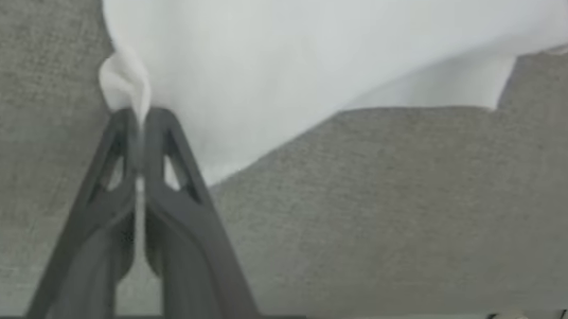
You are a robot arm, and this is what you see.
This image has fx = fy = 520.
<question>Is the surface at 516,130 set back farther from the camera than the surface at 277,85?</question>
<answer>Yes.</answer>
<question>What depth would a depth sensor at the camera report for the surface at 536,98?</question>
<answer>Approx. 18.2 cm.</answer>
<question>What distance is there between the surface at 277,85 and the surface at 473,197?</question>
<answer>Approx. 9.8 cm.</answer>
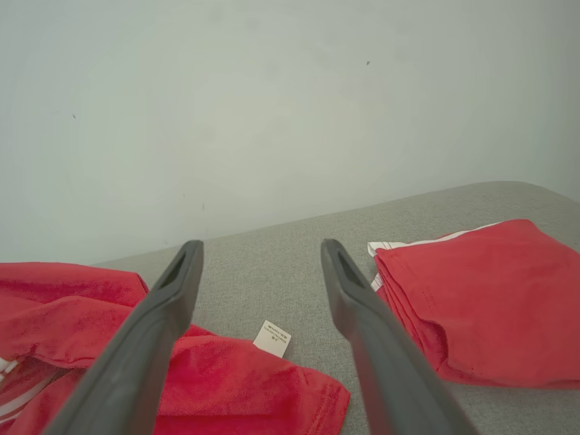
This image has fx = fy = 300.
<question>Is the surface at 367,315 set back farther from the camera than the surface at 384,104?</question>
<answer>No.</answer>
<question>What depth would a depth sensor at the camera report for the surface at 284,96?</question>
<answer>Approx. 54.3 cm.</answer>
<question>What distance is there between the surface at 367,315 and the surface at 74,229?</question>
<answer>Approx. 76.7 cm.</answer>
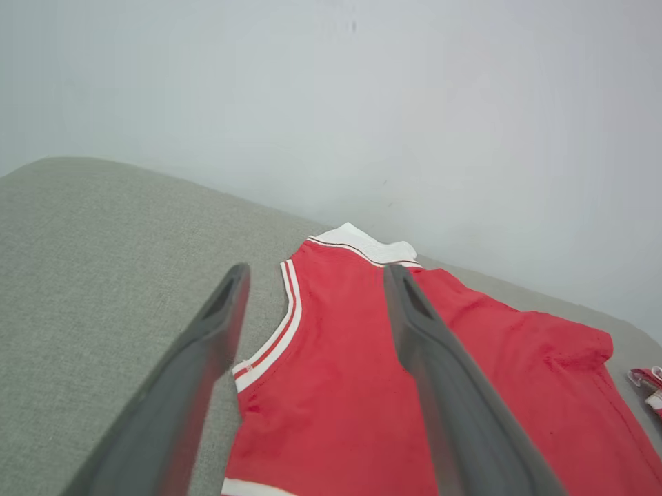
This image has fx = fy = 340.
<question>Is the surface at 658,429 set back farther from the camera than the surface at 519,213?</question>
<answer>No.</answer>
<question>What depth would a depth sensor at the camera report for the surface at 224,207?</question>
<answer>Approx. 41.4 cm.</answer>
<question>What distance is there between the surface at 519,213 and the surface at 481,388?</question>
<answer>Approx. 69.4 cm.</answer>
